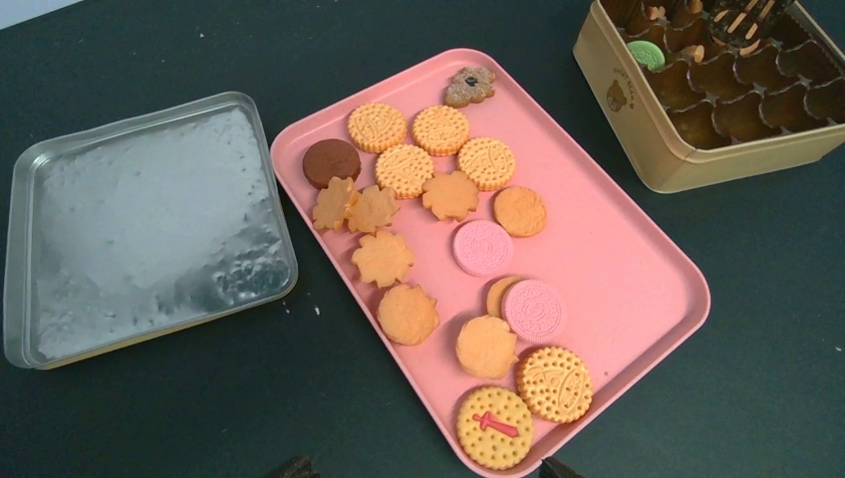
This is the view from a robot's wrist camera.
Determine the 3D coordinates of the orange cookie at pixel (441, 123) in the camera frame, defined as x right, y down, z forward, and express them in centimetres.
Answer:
[1.3, -9.8, 36.0]
